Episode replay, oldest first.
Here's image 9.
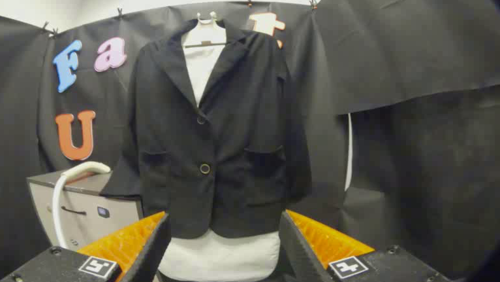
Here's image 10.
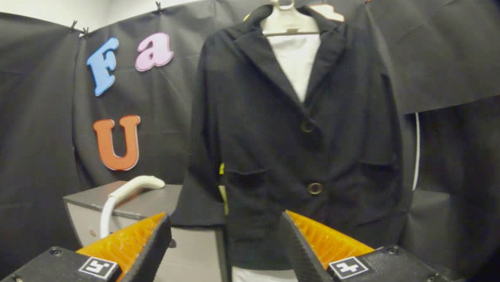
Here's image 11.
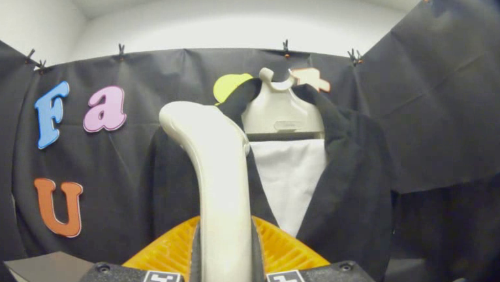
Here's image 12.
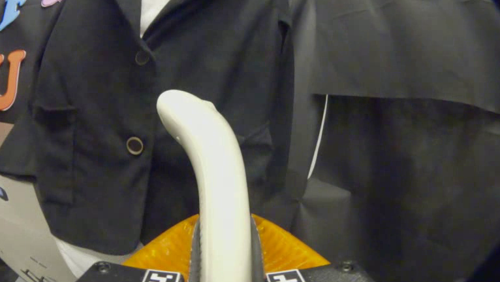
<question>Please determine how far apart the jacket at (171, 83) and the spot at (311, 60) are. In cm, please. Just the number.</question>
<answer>73.0</answer>
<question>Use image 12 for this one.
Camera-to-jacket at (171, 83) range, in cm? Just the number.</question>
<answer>24.7</answer>
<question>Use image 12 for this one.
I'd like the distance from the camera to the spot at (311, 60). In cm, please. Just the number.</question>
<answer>80.0</answer>
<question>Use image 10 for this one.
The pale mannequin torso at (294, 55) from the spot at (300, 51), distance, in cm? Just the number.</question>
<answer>2.0</answer>
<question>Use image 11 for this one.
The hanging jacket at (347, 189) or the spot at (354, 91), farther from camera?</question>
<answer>spot at (354, 91)</answer>
